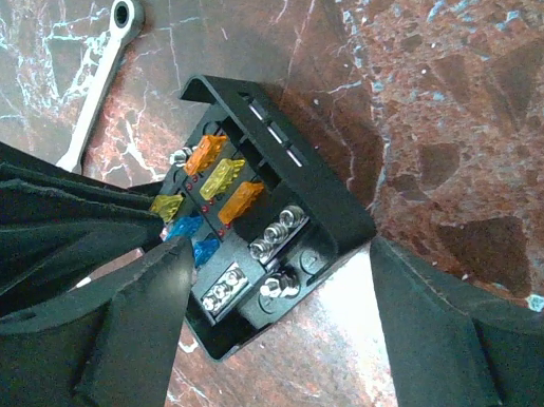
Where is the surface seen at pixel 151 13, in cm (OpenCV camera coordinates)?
(-6.1, -9.7, 20.9)

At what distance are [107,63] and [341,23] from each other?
0.141 metres

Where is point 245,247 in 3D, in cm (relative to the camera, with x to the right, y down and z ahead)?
(-1.0, 1.7, 16.1)

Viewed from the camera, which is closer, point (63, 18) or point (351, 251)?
point (351, 251)

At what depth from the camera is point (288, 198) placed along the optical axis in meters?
0.146

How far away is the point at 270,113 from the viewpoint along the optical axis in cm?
16.1

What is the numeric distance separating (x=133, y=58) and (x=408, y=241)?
0.561 ft

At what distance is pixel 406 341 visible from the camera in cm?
9.7

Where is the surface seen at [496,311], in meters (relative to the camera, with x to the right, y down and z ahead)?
(0.043, 0.021, 0.078)

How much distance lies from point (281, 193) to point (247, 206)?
0.015 meters

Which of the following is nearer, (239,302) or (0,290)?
(0,290)

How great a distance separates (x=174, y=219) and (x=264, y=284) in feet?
0.167

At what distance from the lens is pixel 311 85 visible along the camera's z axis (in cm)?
16.1

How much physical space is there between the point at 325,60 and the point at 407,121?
0.040 metres

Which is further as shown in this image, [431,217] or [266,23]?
[266,23]

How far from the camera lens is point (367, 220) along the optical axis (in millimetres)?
149

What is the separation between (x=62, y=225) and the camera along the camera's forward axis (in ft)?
0.446

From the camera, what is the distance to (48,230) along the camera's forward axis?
134 millimetres

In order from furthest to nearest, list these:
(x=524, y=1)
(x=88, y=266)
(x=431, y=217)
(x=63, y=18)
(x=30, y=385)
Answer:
(x=63, y=18)
(x=88, y=266)
(x=431, y=217)
(x=524, y=1)
(x=30, y=385)

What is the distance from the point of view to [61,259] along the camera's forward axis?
6.03 inches

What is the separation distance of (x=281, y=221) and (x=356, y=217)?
0.026 metres

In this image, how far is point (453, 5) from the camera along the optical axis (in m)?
0.126

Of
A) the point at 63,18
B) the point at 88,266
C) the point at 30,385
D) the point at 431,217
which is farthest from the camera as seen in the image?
the point at 63,18
